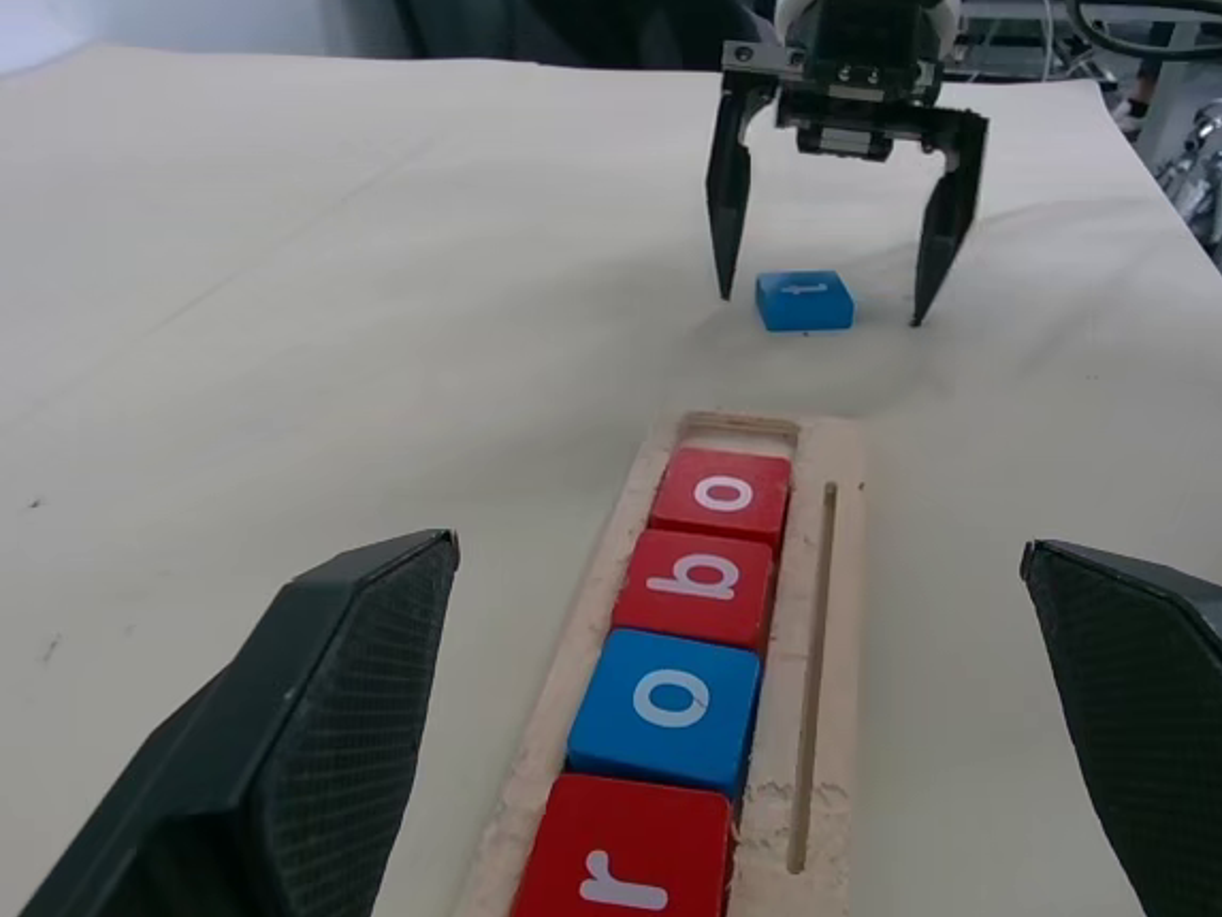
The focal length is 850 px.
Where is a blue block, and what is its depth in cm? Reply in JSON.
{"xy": [666, 715], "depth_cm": 15.5}
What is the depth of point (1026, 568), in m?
0.106
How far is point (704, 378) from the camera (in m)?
0.280
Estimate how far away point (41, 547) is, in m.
0.215
